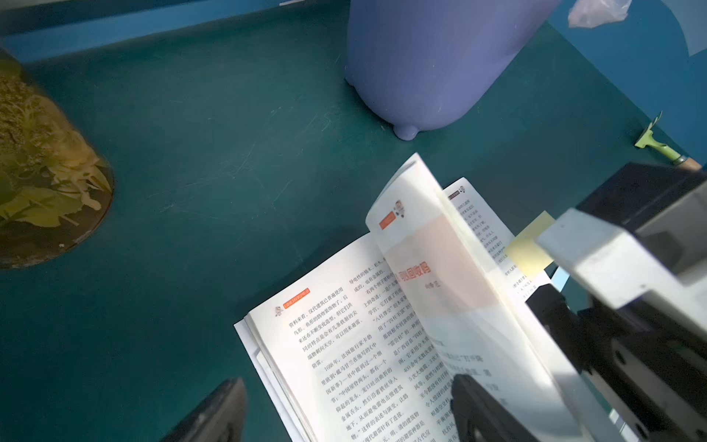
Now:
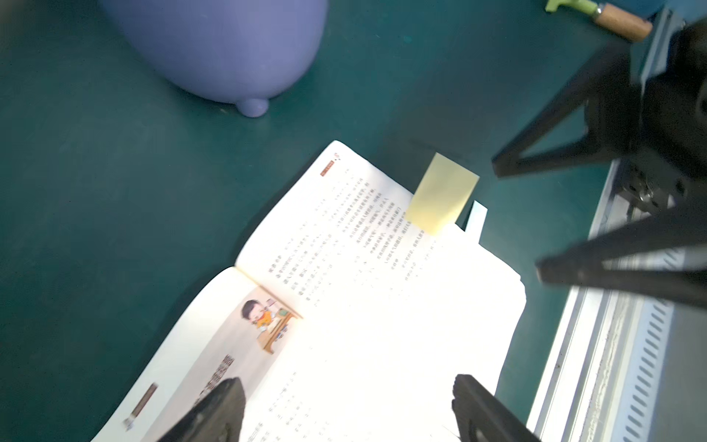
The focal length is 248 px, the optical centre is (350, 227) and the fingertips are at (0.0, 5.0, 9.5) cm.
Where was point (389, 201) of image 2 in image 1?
[493, 234]
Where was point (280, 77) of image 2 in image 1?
[439, 120]
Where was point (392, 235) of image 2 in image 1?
[491, 259]
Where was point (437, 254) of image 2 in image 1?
[523, 287]
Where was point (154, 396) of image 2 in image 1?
[305, 298]
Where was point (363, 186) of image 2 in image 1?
[476, 216]
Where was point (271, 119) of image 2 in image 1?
[413, 145]
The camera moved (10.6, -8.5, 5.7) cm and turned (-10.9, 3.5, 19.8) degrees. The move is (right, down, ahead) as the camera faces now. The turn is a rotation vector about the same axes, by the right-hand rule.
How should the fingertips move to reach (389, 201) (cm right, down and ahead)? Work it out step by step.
Match in image 1: (493, 234)
Lens distortion: small
Without the rotation = (493, 234) rotated by (10.9, -3.5, -19.8) degrees = (464, 141)
Shift in x = 464 − 389 = 75 px
Pixels from centre = 464 − 350 = 114 px
Depth = (focal length × move right − pixels from centre × move ahead) ÷ shift = (248 × 10.6 − 114 × 5.7) ÷ 75 = (2628.8 − 649.8) ÷ 75 = 1979 ÷ 75 = 26.4 cm
Right of the camera ≈ 4.1 cm
Down from the camera ≈ -2.6 cm
From the fingertips = (right, down, depth) − fingertips = (4.1, -2.6, 26.4) − (0.0, 5.0, 9.5) = (4.1, -7.6, 16.9) cm
Between the fingers? no
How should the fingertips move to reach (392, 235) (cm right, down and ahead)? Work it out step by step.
Match in image 1: (491, 259)
Lens distortion: small
Without the rotation = (491, 259) rotated by (10.9, -3.5, -19.8) degrees = (468, 166)
Shift in x = 468 − 392 = 76 px
Pixels from centre = 468 − 350 = 118 px
Depth = (focal length × move right − pixels from centre × move ahead) ÷ shift = (248 × 10.6 − 118 × 5.7) ÷ 76 = (2628.8 − 672.6) ÷ 76 = 1956.2 ÷ 76 = 25.7 cm
Right of the camera = (x − centre x) × depth ÷ focal length = (392 − 350) × 25.7 ÷ 248 = 4.4 cm
Down from the camera = (y − centre y) × depth ÷ focal length = (235 − 227) × 25.7 ÷ 248 = 0.8 cm
From the fingertips = (right, down, depth) − fingertips = (4.4, 0.8, 25.7) − (0.0, 5.0, 9.5) = (4.4, -4.2, 16.2) cm
Between the fingers? no
